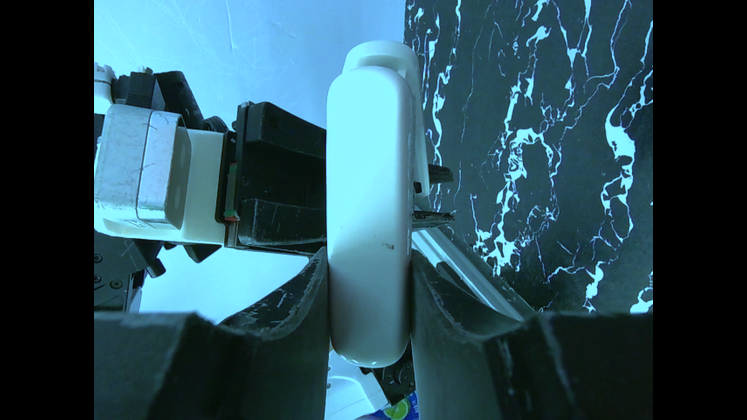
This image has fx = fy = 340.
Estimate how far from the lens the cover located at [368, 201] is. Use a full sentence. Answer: The camera sees the cover located at [368, 201] at a depth of 112mm.
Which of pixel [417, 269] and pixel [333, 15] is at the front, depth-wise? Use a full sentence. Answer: Of pixel [417, 269] and pixel [333, 15], the camera is closer to pixel [417, 269].
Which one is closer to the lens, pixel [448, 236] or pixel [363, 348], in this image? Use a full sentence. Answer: In this photo, of pixel [448, 236] and pixel [363, 348], the one closer to the camera is pixel [363, 348].
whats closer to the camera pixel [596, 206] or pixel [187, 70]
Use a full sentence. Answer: Comparing pixel [596, 206] and pixel [187, 70], the smaller distance from the camera belongs to pixel [596, 206].
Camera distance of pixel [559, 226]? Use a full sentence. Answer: The depth of pixel [559, 226] is 279mm.
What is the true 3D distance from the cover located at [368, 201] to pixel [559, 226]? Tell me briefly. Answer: Straight-line distance, the cover located at [368, 201] to pixel [559, 226]: 226mm.
